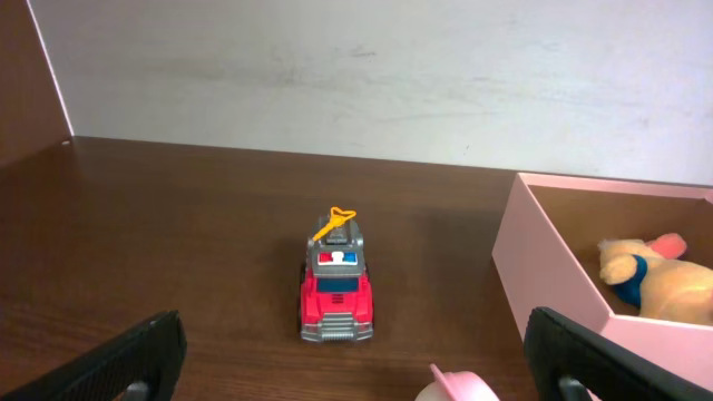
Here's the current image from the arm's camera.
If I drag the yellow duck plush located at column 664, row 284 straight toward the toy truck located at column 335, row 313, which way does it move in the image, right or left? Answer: left
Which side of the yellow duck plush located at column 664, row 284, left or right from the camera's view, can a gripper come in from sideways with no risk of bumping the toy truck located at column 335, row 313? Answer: right
